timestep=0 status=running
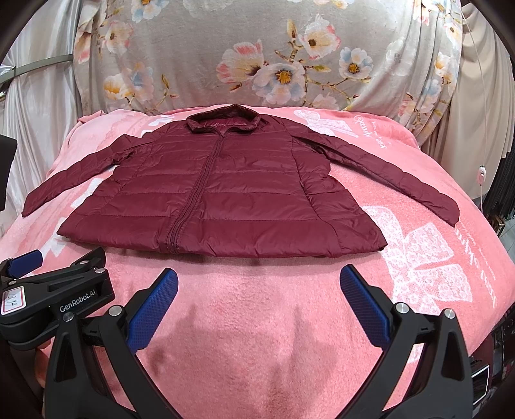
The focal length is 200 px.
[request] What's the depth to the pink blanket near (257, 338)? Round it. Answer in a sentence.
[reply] Its depth is about 16 centimetres.
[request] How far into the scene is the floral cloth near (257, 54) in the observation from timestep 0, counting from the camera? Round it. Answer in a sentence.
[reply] It's roughly 55 centimetres from the lens.
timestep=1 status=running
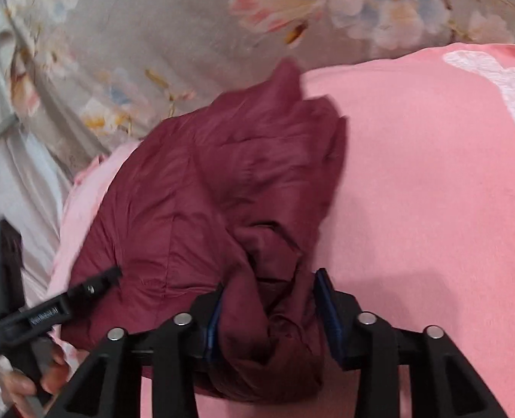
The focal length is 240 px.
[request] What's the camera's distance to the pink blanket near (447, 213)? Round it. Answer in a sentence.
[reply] The depth is 11 centimetres.
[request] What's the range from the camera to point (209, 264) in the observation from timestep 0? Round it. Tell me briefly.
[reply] Depth: 22 centimetres.
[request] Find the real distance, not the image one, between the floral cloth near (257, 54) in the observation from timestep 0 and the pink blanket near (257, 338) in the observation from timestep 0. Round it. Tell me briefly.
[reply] 78 centimetres or so.
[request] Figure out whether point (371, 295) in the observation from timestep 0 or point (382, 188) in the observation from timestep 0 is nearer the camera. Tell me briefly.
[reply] Point (371, 295) in the observation from timestep 0, it seems.
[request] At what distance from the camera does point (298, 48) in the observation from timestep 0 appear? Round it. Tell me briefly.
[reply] Roughly 54 centimetres from the viewpoint.
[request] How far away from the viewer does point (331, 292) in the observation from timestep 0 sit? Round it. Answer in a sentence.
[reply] Its depth is about 20 centimetres.
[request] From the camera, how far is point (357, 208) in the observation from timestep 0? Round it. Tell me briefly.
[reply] Around 28 centimetres.
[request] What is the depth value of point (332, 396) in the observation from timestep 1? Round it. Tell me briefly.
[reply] 9 centimetres.
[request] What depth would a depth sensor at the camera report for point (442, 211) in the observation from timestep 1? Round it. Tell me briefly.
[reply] Somewhere near 12 centimetres.
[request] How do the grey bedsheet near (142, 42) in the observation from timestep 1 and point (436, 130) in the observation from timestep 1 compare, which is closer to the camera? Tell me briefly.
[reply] Should be point (436, 130) in the observation from timestep 1.
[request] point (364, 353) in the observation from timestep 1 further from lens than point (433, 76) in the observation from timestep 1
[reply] Nope
